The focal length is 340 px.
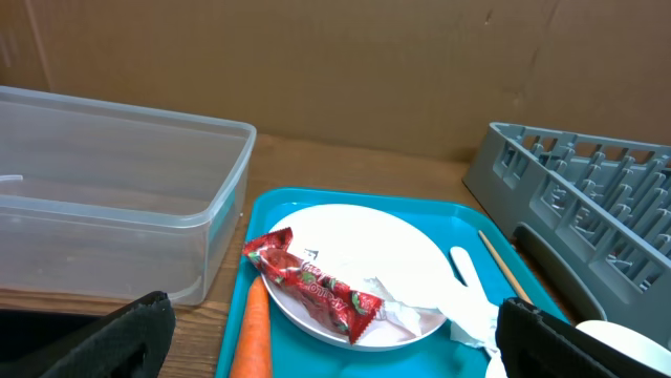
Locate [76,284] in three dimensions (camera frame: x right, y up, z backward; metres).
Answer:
(-0.206, -0.074, -0.266)

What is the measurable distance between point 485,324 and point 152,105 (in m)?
0.588

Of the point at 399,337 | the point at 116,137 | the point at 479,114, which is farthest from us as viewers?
the point at 479,114

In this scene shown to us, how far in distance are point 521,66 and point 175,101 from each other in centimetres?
58.0

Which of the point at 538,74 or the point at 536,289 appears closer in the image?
the point at 536,289

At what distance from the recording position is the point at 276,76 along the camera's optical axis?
556 mm

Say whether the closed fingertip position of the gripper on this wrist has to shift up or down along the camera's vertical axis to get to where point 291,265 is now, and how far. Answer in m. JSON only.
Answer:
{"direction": "down", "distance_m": 0.027}

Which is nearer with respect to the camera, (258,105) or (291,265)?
(291,265)

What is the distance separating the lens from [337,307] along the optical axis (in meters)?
0.249

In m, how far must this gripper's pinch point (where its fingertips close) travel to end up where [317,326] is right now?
0.179

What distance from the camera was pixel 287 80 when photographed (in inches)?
22.02

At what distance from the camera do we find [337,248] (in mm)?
363

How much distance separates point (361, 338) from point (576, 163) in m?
0.512

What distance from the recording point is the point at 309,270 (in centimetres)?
26.7

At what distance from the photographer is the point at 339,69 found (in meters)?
0.553

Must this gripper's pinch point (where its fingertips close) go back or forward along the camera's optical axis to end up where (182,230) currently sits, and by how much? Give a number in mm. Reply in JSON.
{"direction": "forward", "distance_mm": 134}

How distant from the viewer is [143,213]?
0.750 ft

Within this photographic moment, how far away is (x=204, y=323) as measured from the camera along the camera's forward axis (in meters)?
0.271

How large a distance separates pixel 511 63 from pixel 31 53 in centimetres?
76.7

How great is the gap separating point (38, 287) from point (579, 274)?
1.603ft

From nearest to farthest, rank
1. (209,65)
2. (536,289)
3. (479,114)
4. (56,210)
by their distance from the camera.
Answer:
(56,210)
(536,289)
(209,65)
(479,114)

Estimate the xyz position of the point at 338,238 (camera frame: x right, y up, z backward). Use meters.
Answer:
(0.001, -0.053, -0.372)

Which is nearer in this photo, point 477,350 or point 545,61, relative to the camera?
point 477,350

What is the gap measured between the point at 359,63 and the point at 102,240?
0.440m

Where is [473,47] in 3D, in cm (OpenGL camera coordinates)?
(21.7, 22.6, -53.9)

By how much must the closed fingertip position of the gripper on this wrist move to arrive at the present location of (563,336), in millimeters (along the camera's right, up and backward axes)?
(48, 3, 25)

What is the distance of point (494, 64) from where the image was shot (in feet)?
1.814
